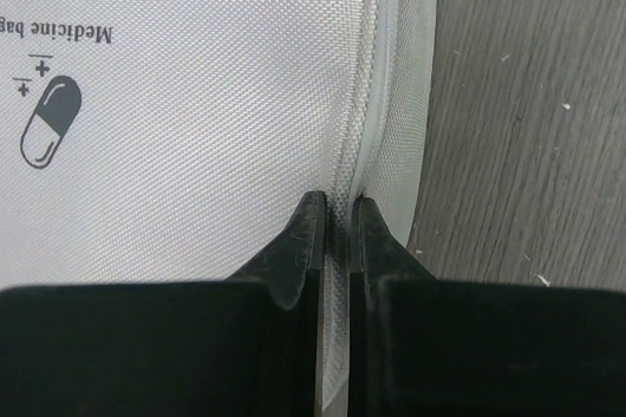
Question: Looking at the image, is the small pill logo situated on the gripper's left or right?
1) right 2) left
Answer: 2

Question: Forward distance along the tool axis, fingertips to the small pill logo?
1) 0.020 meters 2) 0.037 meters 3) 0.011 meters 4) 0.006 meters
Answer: 2

